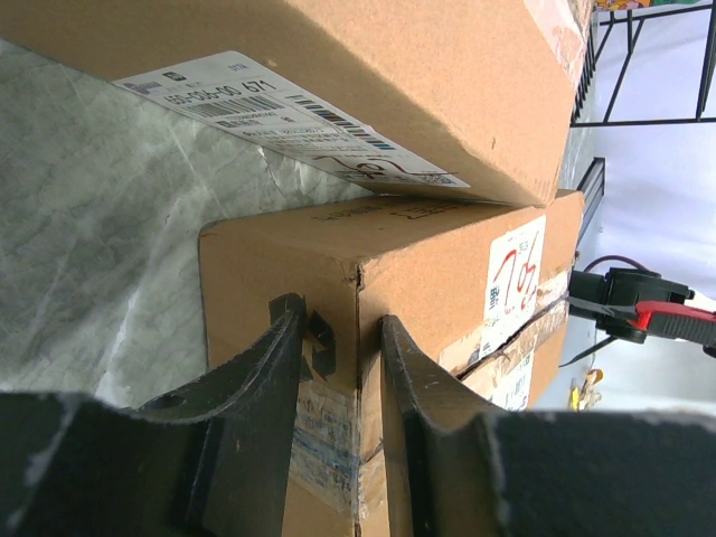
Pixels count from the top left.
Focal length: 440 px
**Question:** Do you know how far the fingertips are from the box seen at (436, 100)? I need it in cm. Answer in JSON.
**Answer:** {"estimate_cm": 8}

